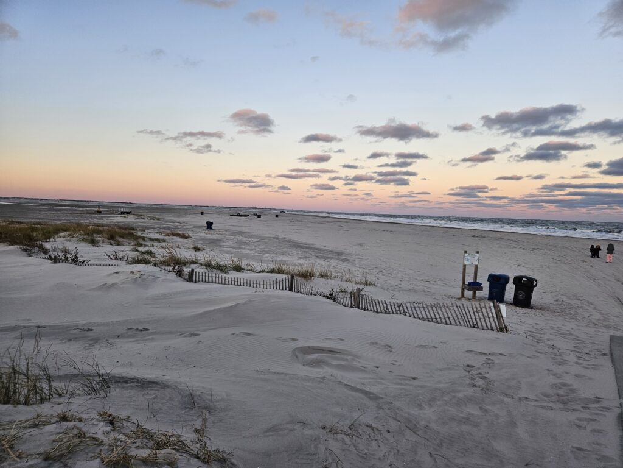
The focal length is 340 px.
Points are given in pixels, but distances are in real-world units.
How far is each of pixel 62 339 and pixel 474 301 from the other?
10.9 m

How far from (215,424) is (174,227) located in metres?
39.1

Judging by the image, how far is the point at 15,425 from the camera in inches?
92.2

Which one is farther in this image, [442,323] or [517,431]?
[442,323]

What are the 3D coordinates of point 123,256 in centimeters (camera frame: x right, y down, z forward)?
(-803, 95, 1461)

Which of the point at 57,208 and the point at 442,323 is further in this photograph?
the point at 57,208

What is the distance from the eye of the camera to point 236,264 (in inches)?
582

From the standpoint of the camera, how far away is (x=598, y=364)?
5945 millimetres

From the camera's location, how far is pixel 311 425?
11.1ft

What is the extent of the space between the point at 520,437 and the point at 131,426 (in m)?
3.86

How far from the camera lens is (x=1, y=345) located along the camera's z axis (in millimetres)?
5012

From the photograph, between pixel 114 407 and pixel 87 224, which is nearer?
pixel 114 407

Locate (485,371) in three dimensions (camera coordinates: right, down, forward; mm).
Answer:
(2718, 2139, 5340)

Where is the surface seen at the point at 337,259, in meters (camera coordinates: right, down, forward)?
(1.52, 1.49, 19.70)

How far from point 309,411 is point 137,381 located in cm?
194

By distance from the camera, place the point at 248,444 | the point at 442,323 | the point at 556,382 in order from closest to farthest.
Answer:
the point at 248,444 → the point at 556,382 → the point at 442,323

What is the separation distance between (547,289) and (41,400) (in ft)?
52.5

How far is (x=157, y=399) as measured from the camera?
3.48 metres

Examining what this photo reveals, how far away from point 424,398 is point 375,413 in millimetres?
887

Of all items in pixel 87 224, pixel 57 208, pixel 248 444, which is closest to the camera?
pixel 248 444

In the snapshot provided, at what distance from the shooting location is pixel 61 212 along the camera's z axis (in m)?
63.0

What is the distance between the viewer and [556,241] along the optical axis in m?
38.4

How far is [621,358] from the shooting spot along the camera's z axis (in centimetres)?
630
